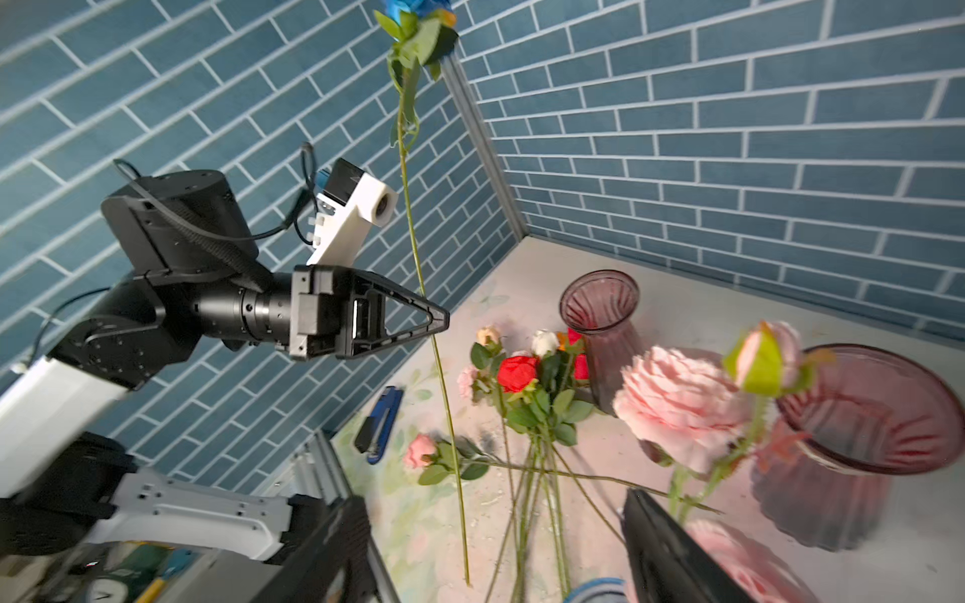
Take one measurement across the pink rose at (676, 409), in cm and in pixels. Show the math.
Real span ~ 4.7 cm
Edges: (656, 444), (707, 361)
Span in the image = sqrt((707 - 656)**2 + (444 - 361)**2) = 97 px
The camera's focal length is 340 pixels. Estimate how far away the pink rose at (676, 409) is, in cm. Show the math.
Distance = focal length * real span / span in the image = 340 * 4.7 / 97 = 16.5 cm
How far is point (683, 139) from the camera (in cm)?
51.1
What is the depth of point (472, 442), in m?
0.624
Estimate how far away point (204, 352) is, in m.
0.634
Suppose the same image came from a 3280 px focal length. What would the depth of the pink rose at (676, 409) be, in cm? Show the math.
Distance = focal length * real span / span in the image = 3280 * 4.7 / 97 = 158.9 cm
